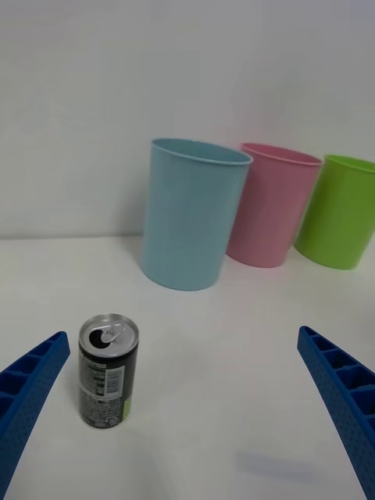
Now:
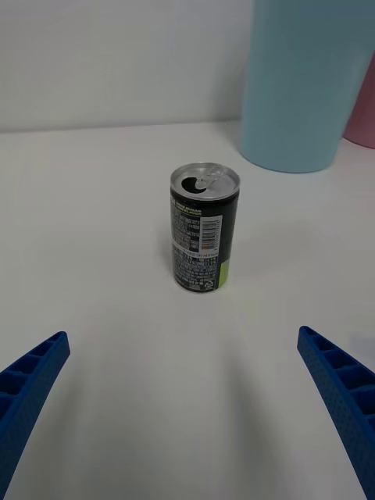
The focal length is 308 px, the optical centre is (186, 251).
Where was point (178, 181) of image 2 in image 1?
[86, 334]
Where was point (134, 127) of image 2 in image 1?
[41, 240]
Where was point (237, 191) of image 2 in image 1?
[136, 344]
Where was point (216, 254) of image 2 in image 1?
[120, 395]
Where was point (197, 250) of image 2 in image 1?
[102, 394]
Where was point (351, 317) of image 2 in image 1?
[235, 436]
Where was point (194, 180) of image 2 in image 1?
[100, 332]
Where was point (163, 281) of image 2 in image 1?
[69, 420]
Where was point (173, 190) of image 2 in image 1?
[81, 346]
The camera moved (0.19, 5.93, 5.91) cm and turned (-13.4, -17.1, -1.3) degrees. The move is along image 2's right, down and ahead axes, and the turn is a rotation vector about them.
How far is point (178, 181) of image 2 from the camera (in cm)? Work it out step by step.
Same point in image 1: (86, 334)
Lens distortion: small
With the camera's turn undone = (86, 334) rotated by (13.4, 17.1, 1.3) degrees = (182, 256)
Parallax in y = 256 - 181 = 75 px
Pixels from centre = 256 - 251 = 5 px
Depth = (focal length × move down - pixels from centre × move ahead) / parallax = (308 × 5.93 - 5 × 5.91) / 75 = (1826.44 - 29.55) / 75 = 1796.89 / 75 = 24.0 cm
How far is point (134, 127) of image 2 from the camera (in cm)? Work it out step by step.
Same point in image 1: (41, 240)
Lens distortion: small
With the camera's turn undone = (41, 240) rotated by (13.4, 17.1, 1.3) degrees = (140, 168)
Parallax in y = 168 - 127 = 41 px
Pixels from centre = 168 - 251 = -83 px
Depth = (focal length × move down - pixels from centre × move ahead) / parallax = (308 × 5.93 - (-83) × 5.91) / 41 = (1826.44 - (-490.53)) / 41 = 2316.97 / 41 = 56.5 cm
